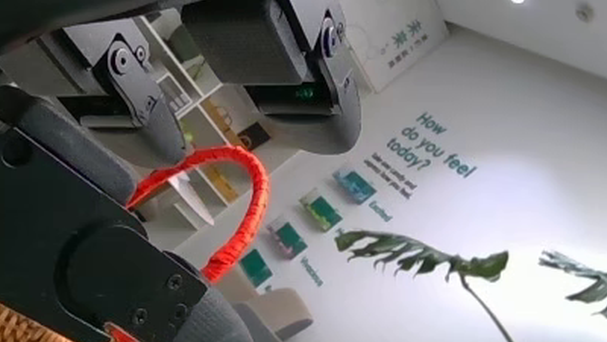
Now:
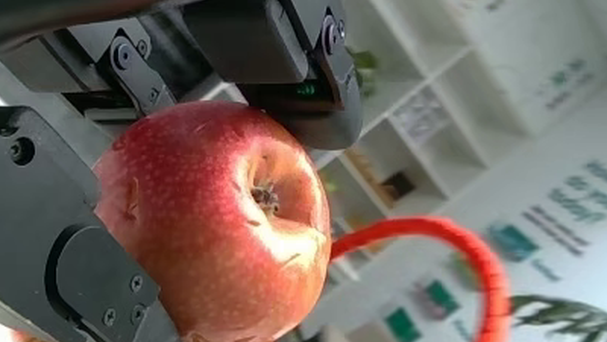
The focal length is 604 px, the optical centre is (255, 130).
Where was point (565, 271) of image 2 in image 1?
[395, 211]
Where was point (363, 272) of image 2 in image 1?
[219, 218]
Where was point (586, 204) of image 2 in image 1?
[416, 152]
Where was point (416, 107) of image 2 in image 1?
hidden
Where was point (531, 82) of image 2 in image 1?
[376, 41]
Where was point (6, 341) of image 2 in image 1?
out of view
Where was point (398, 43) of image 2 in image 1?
out of view
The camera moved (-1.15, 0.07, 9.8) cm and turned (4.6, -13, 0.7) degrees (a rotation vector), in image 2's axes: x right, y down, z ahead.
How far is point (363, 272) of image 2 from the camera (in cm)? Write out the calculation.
Same point in image 1: (219, 218)
Lens distortion: small
Corrected for the turn = (219, 218) rotated by (-4.6, 13, -0.7) degrees = (359, 269)
Disparity in x = 359 - 363 = -4 px, too small to triangulate
Depth ≈ 399.4 cm
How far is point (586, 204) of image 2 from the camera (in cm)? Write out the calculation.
Same point in image 1: (416, 152)
Lens distortion: small
Corrected for the turn = (416, 152) rotated by (-4.6, 13, -0.7) degrees = (577, 202)
Disparity in x = 577 - 586 = -9 px, too small to triangulate
Depth ≈ 324.2 cm
